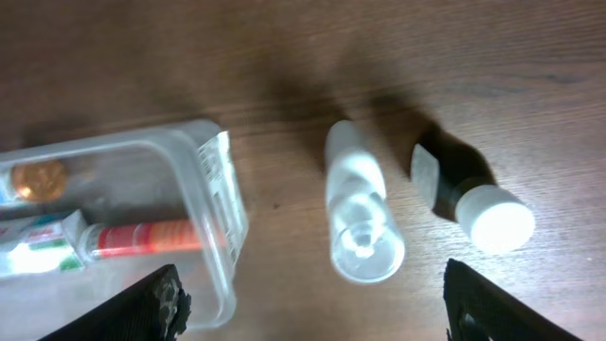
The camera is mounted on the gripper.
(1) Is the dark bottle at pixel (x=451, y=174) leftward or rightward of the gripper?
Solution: Right.
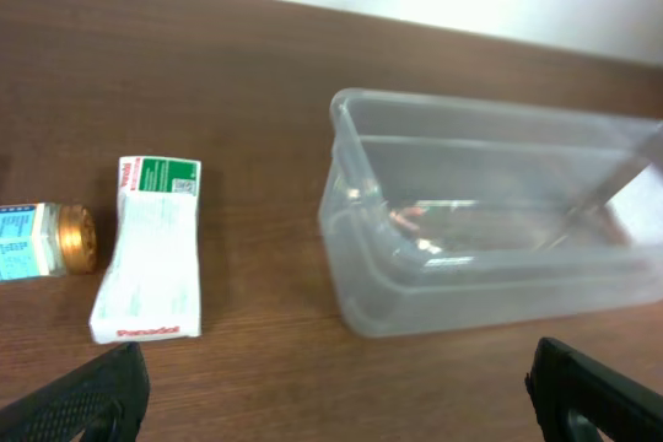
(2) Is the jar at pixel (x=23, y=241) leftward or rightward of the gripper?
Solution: Left.
